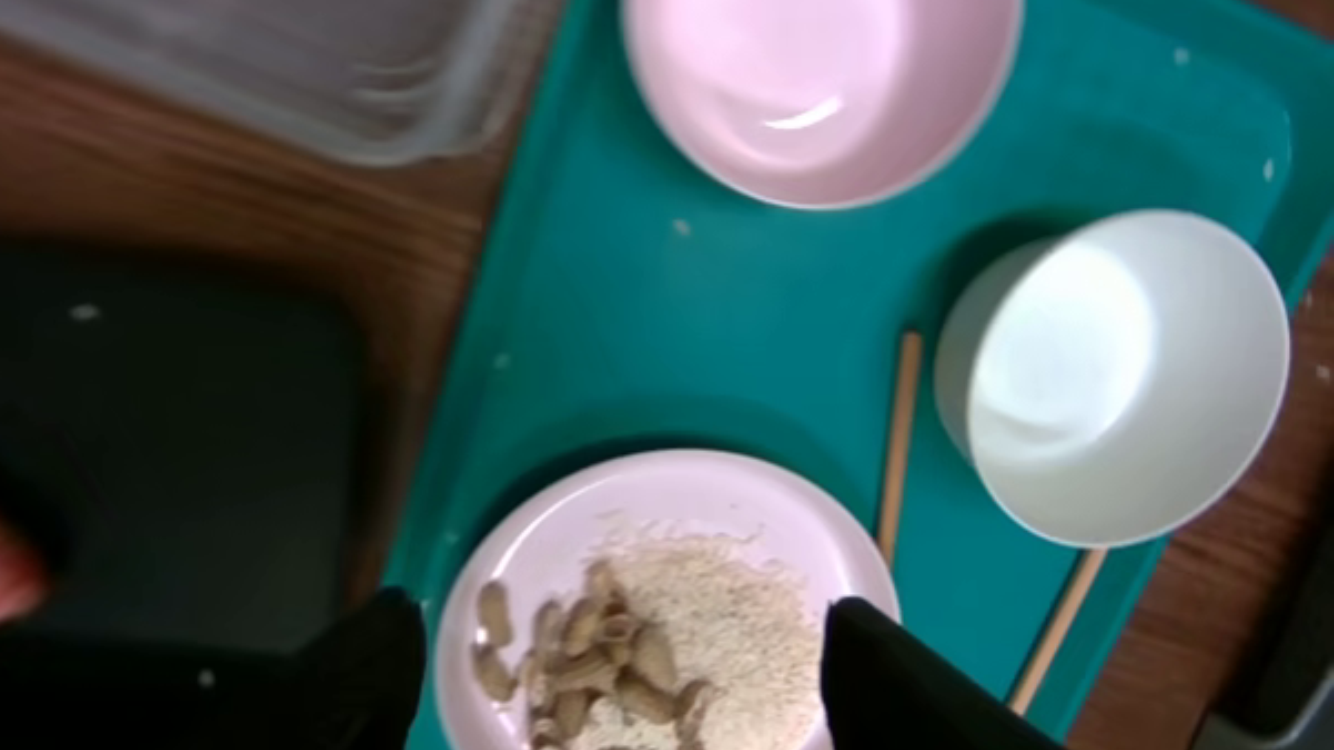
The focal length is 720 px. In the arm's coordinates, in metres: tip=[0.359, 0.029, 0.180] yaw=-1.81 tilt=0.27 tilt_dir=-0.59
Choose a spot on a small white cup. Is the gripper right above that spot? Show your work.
Small white cup: at (1115, 353)
Where the gripper would land: (577, 362)
Error right in the image ≈ 0.216 m
Error up in the image ≈ 0.003 m
Image right, in the arm's axes = (cos(yaw), sin(yaw)) = (cos(-1.81), sin(-1.81)) = (-0.237, -0.972)
Image up, in the arm's axes = (-sin(yaw), cos(yaw)) = (0.972, -0.237)
Move = error right × image right + error up × image up = 0.216 × (-0.237, -0.972) + 0.003 × (0.972, -0.237) = (-0.048, -0.211) m
Target = tip + move = (0.359, 0.029) + (-0.048, -0.211) = (0.311, -0.182) m
Length of the move = √((-0.048)² + (-0.211)²) = 0.216 m
Lined up (within 0.02 m)? 0.216 ≥ 0.02, so no
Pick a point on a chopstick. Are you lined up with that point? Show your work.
Chopstick: at (1090, 564)
Where the gripper would land: (577, 362)
Error right in the image ≈ 0.221 m
Error up in the image ≈ -0.090 m
Image right, in the arm's axes = (cos(yaw), sin(yaw)) = (cos(-1.81), sin(-1.81)) = (-0.237, -0.972)
Image up, in the arm's axes = (-sin(yaw), cos(yaw)) = (0.972, -0.237)
Move = error right × image right + error up × image up = 0.221 × (-0.237, -0.972) + (-0.090) × (0.972, -0.237) = (-0.140, -0.193) m
Target = tip + move = (0.359, 0.029) + (-0.140, -0.193) = (0.219, -0.164) m
Length of the move = √((-0.140)² + (-0.193)²) = 0.238 m
Lined up (within 0.02 m)? 0.238 ≥ 0.02, so no
